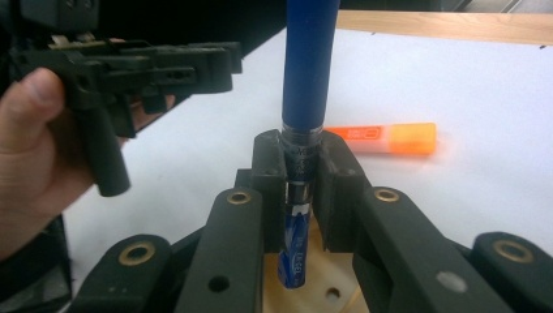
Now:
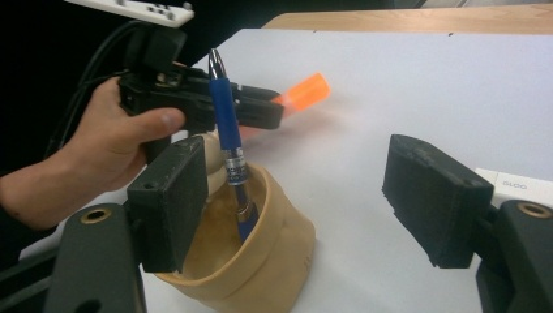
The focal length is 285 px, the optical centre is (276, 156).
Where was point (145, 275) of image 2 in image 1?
hidden
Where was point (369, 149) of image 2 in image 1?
[452, 175]
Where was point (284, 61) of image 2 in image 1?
[342, 65]
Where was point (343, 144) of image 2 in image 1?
[420, 166]
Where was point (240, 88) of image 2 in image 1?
hidden
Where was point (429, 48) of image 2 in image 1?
[516, 62]
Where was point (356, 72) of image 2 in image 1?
[428, 84]
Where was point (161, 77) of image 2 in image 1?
moved
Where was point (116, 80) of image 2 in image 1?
moved
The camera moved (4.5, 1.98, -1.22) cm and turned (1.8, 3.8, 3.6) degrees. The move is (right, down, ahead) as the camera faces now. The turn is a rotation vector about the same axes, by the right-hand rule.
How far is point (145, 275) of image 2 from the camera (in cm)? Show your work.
Match in image 1: hidden, so can't triangulate
Depth by eye: about 23.4 cm
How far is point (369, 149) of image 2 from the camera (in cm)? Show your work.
Match in image 1: (452, 175)
Lens distortion: small
Without the rotation = (452, 175) rotated by (-1.8, -3.8, -3.6) degrees = (428, 173)
Shift in x = 428 - 369 = 59 px
Pixels from centre = 428 - 276 = 152 px
Depth = (focal length * move right - pixels from centre * move ahead) / shift = (285 * 4.5 - 152 * (-1.22)) / 59 = (1282.5 - (-185.44)) / 59 = 1467.94 / 59 = 24.9 cm
